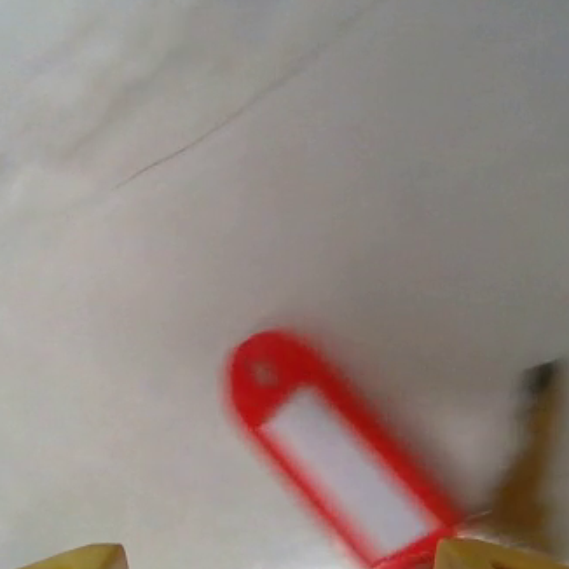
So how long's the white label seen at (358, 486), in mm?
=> 30 mm
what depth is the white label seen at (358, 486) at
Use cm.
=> 11.2 cm
